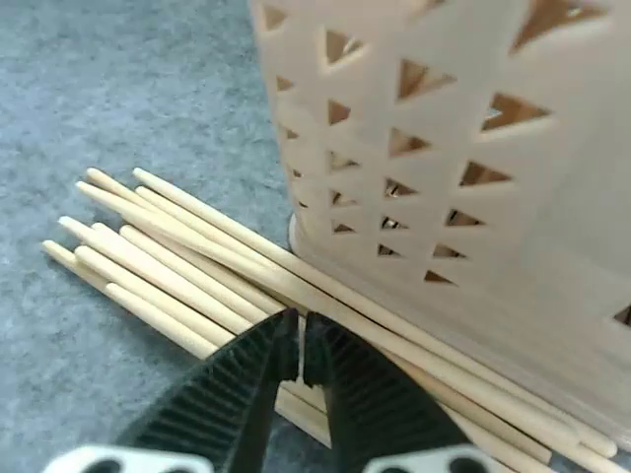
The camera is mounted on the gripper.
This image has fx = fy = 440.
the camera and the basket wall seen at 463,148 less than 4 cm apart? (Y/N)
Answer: N
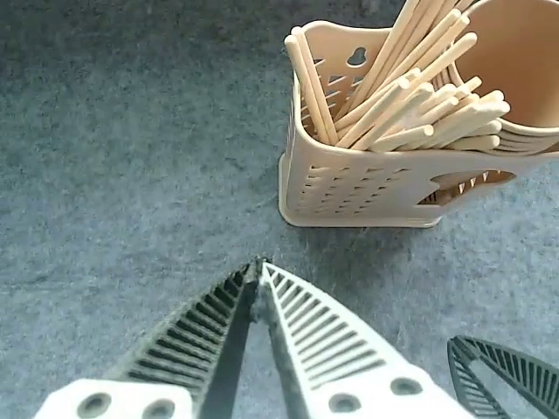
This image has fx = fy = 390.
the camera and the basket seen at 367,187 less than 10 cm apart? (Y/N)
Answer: N
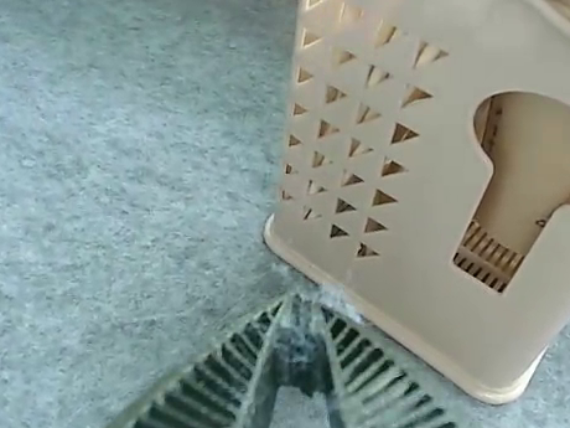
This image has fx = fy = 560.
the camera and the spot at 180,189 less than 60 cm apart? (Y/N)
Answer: Y
